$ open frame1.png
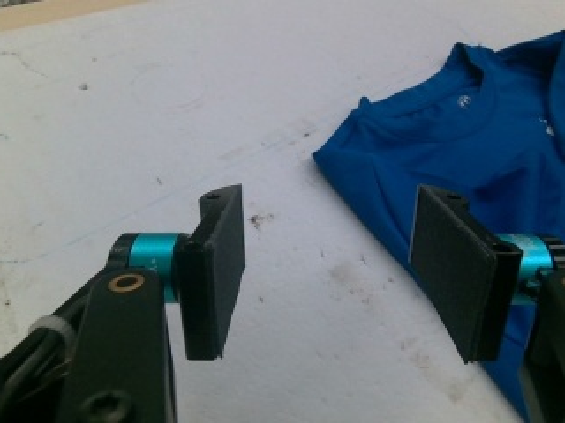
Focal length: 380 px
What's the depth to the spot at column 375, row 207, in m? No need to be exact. 0.20m
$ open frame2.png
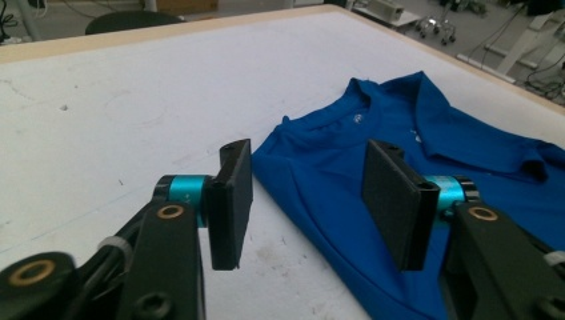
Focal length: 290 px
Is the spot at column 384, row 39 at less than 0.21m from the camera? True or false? False
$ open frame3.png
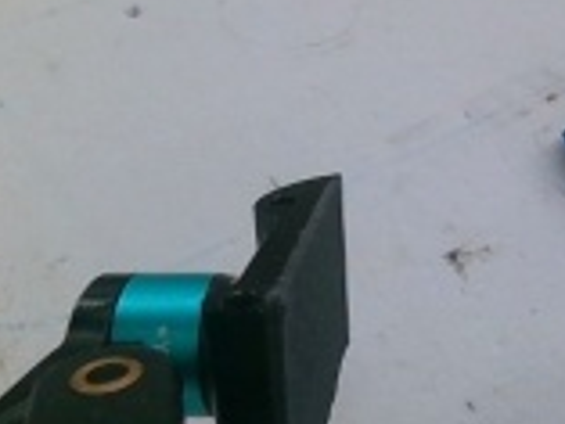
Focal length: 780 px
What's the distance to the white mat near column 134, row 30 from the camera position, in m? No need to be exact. 0.29m
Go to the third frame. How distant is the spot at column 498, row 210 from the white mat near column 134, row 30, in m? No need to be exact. 0.15m
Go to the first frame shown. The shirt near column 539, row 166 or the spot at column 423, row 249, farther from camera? The shirt near column 539, row 166
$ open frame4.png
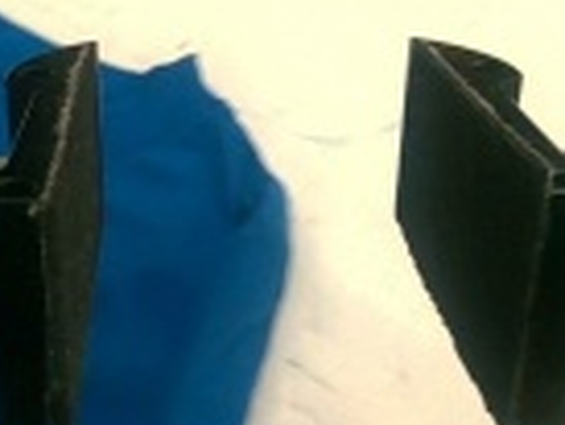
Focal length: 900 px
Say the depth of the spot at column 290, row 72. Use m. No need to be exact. 0.28m
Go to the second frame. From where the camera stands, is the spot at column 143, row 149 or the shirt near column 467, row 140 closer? The spot at column 143, row 149
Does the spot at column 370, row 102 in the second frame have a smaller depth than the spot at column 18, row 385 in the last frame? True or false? False
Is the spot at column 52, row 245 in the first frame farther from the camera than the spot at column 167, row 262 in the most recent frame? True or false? False
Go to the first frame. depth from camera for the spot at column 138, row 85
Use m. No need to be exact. 0.26m
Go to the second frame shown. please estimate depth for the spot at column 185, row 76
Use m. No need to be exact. 0.31m
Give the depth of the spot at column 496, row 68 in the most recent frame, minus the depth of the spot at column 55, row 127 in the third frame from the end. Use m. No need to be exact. -0.12m
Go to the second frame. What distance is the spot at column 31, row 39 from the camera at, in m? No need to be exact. 1.36m
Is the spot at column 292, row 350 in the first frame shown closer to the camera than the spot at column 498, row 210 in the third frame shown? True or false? True
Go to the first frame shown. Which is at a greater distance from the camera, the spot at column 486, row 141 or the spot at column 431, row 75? The spot at column 431, row 75
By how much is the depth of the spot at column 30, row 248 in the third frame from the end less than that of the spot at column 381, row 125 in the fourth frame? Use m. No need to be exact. 0.12m
